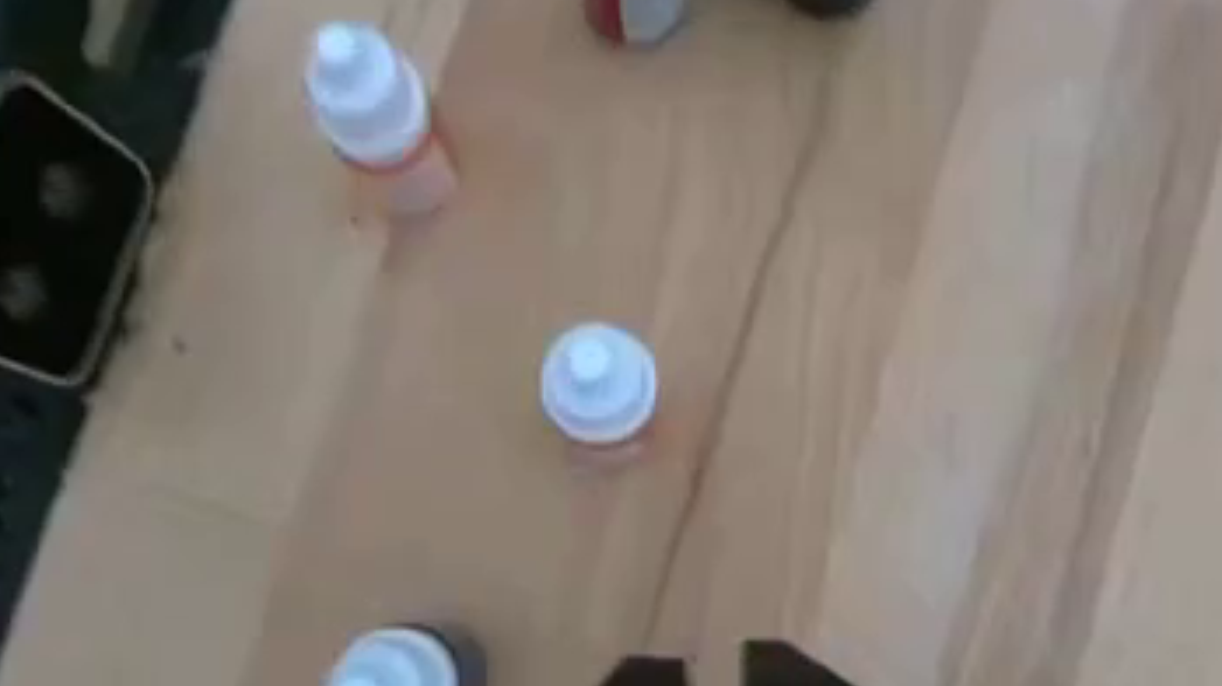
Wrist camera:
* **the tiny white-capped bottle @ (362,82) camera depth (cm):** 17
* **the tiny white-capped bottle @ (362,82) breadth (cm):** 2
